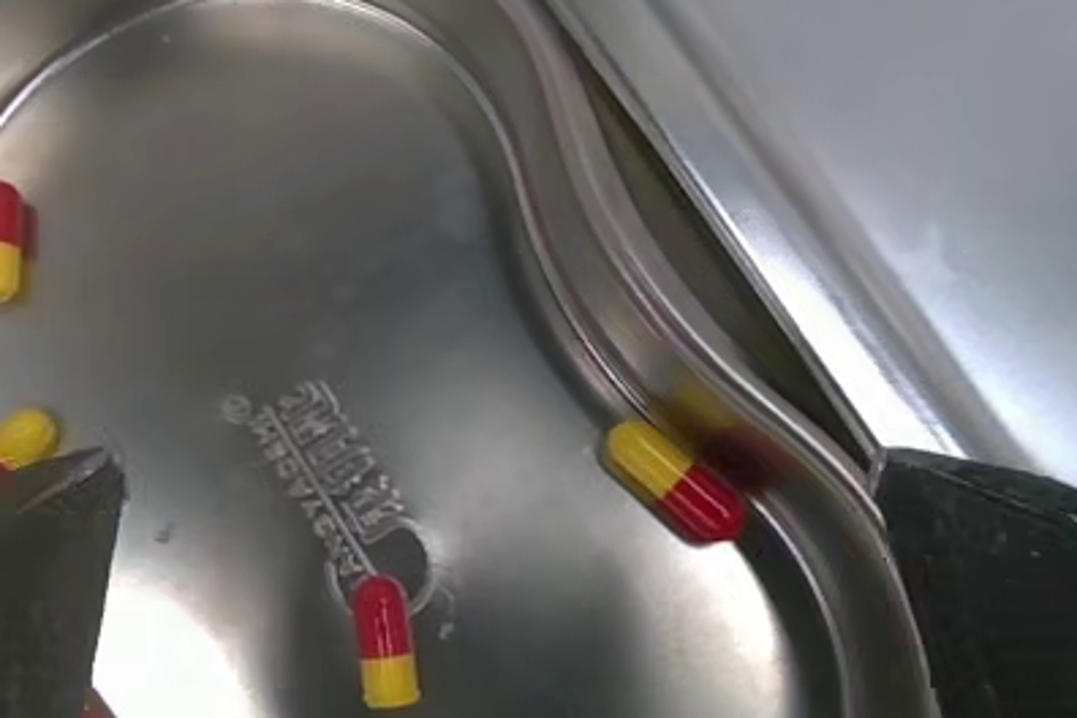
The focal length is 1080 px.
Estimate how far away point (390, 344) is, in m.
0.172
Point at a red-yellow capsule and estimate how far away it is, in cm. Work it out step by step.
Location: (387, 643)
Edge pixels: (374, 574), (394, 708)
Apparent span = sqrt((394 - 374)^2 + (708 - 574)^2) = 135 px
Actual span: about 1.9 cm
Distance from the camera = focal length * actual span / apparent span = 1080 * 1.9 / 135 = 15.2 cm
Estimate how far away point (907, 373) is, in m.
0.155
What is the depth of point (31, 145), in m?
0.183
